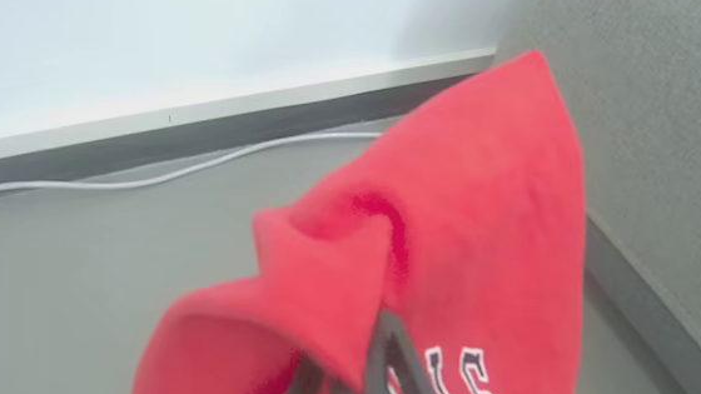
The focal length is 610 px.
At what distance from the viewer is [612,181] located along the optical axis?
0.501m

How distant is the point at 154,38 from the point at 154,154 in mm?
134

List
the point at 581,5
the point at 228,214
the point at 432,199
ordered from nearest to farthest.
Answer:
the point at 432,199
the point at 581,5
the point at 228,214

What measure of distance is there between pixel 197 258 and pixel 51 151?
0.184 meters

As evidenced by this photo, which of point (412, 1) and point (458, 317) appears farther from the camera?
point (412, 1)

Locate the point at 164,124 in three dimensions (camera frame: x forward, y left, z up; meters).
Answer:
(0.669, 0.195, 0.075)

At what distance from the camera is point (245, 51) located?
0.664 m

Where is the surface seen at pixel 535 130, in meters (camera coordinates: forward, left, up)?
(0.129, -0.039, 0.014)

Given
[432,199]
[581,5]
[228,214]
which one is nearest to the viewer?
[432,199]

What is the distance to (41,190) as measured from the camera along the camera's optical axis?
65.3 centimetres

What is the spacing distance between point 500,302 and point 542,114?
41mm

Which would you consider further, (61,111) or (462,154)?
(61,111)

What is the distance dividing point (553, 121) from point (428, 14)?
0.621 m

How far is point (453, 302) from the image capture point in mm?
117

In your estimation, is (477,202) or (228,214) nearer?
(477,202)

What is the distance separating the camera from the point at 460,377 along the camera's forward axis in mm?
121

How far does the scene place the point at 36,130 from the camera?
0.618 metres

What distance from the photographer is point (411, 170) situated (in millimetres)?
118

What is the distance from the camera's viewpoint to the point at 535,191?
0.413 ft

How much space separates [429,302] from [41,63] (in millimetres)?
572

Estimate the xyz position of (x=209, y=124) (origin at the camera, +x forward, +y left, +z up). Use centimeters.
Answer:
(69.8, 15.4, 7.8)

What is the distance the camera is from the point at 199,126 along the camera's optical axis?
694 mm

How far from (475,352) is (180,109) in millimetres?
596
